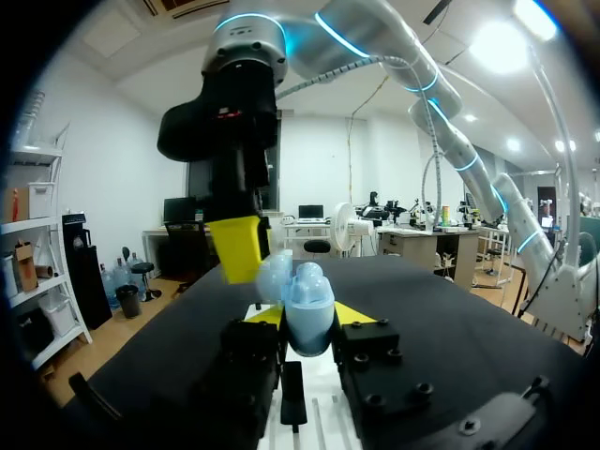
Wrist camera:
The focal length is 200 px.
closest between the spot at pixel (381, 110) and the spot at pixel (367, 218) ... The spot at pixel (367, 218).
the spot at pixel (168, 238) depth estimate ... 7 ft.
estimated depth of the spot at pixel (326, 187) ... 9 ft.
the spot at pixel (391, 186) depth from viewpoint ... 9 ft.
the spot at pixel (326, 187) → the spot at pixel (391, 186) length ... 3 ft.
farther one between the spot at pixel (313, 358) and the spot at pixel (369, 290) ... The spot at pixel (369, 290).
